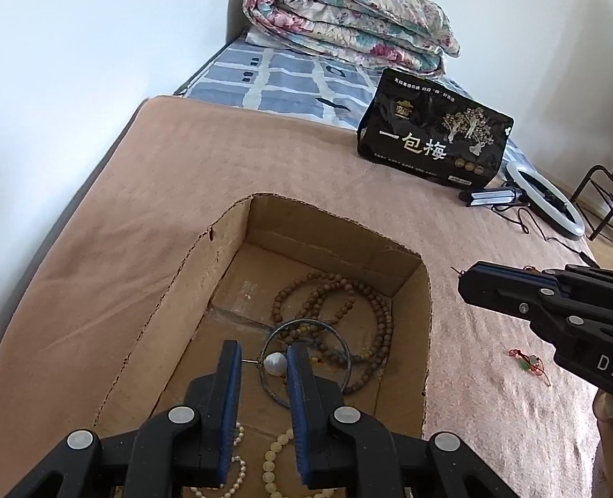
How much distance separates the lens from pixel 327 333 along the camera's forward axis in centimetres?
26.4

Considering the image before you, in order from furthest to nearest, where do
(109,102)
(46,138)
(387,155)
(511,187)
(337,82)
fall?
(337,82), (511,187), (387,155), (109,102), (46,138)

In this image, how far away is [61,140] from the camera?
26.6cm

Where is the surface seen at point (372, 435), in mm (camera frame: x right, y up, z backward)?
(17, -45, -70)

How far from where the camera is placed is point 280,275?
0.963ft

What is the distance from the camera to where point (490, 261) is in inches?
16.16

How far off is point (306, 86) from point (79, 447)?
0.795 meters

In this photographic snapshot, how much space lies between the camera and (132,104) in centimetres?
41.6

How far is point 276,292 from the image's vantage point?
0.920ft

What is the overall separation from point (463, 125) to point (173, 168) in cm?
42.0

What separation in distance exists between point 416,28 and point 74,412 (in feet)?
4.016

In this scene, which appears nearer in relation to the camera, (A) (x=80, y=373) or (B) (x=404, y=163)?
(A) (x=80, y=373)

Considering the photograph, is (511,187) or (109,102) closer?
(109,102)

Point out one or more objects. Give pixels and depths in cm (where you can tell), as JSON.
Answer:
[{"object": "thin metal pin", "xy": [275, 361], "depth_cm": 14.1}, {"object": "open brown cardboard box", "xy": [174, 299], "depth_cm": 20.0}, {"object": "brown wooden bead necklace", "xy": [360, 305]}]

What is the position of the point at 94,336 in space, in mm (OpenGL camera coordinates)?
(-164, -68, -213)

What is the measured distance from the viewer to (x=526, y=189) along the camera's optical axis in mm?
584

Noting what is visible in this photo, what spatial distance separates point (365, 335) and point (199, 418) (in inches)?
8.56

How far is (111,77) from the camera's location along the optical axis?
0.331 m
